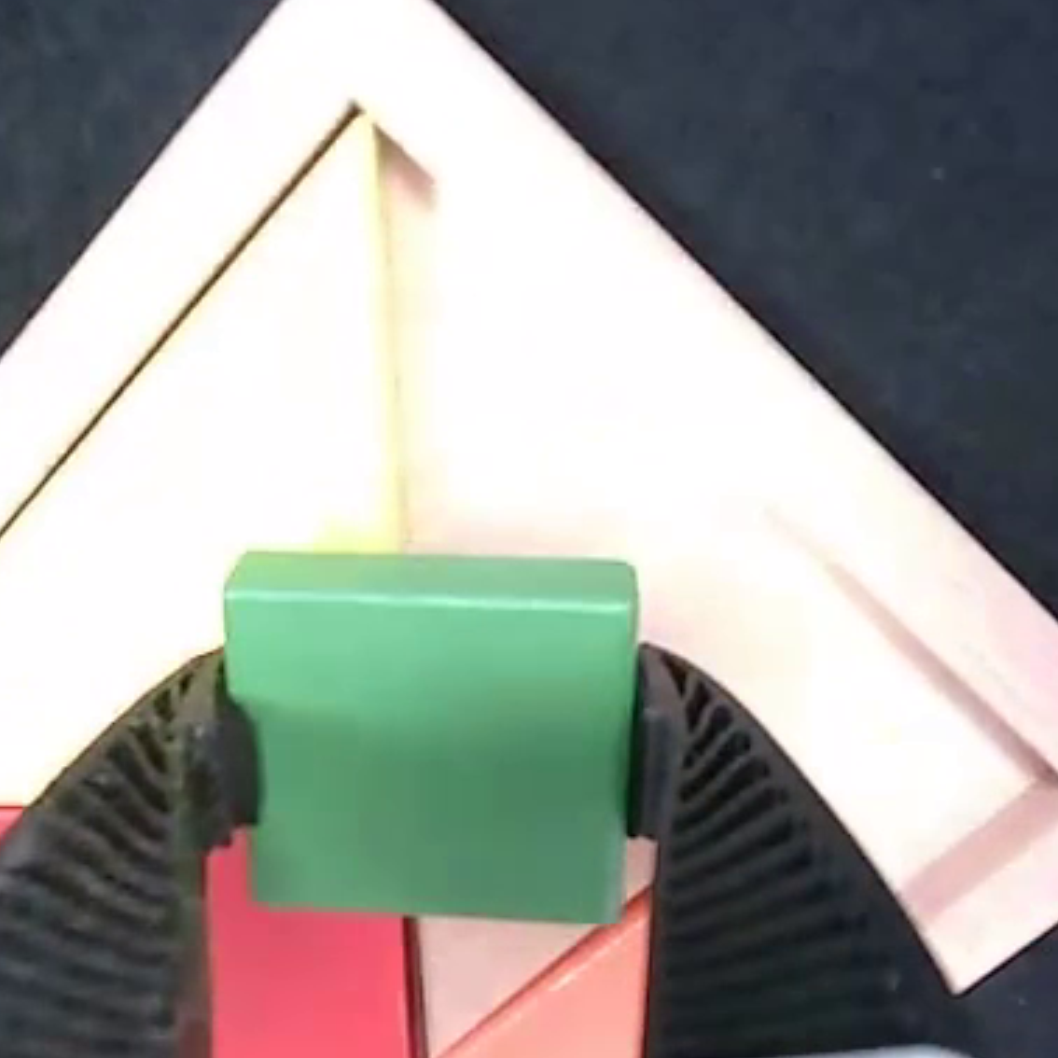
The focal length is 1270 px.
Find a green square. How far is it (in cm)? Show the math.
Position in the image: (440, 703)
Edges: (254, 730), (627, 741)
Apparent size = sqrt((627 - 254)^2 + (741 - 730)^2) = 373 px
Physical size: about 3.6 cm
Distance = focal length * physical size / apparent size = 1270 * 3.6 / 373 = 12.3 cm
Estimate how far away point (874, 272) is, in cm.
12.4
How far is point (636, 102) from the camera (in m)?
0.119
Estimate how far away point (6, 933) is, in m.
0.091
